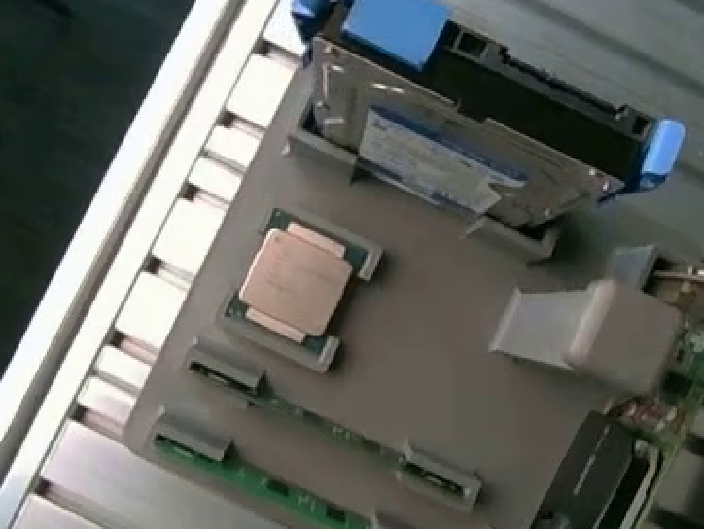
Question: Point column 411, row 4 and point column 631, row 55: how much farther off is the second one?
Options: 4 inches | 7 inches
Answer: 7 inches

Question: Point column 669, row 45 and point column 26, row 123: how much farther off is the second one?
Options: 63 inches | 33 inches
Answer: 33 inches

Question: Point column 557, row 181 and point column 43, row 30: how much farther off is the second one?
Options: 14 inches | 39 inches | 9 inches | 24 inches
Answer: 39 inches

